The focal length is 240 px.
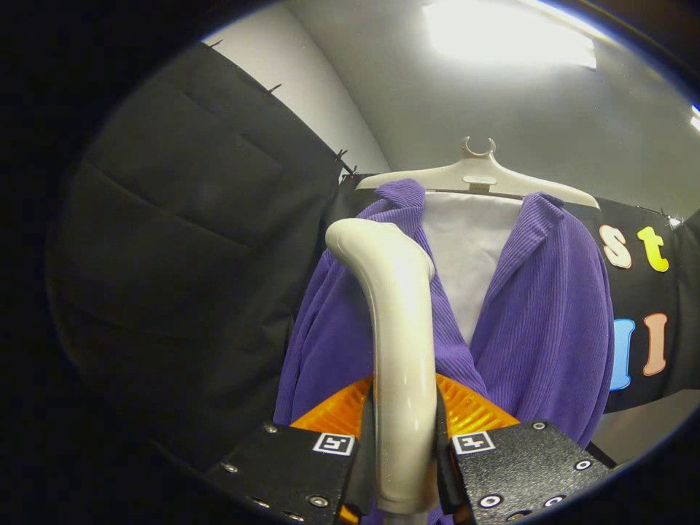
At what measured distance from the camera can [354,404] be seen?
99 millimetres

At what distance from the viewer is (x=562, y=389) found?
116 mm

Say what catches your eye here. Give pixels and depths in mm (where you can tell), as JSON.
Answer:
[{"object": "purple ribbed garment", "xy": [542, 328], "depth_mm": 149}, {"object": "white panel", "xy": [469, 255], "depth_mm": 229}, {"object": "bright lamp", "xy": [513, 32]}, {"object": "pale hanger", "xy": [477, 174]}, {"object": "garment steamer", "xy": [400, 343], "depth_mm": 112}]

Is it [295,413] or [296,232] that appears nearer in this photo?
[295,413]

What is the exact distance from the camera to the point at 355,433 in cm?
7.5

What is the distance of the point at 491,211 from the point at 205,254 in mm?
700

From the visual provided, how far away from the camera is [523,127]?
1.440 meters

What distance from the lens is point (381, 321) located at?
0.123m

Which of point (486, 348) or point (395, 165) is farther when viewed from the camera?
point (395, 165)

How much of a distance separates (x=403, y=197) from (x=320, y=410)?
24.9 centimetres

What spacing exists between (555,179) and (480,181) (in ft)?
9.086

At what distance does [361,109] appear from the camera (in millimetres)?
2027

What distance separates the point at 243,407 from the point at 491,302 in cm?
81.7

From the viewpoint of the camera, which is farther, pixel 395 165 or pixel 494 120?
pixel 395 165

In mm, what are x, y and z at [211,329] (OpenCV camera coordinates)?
(-431, 216, 611)

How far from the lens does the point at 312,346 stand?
225mm

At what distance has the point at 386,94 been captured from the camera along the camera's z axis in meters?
1.728

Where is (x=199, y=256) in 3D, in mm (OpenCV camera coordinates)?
(-442, -25, 593)
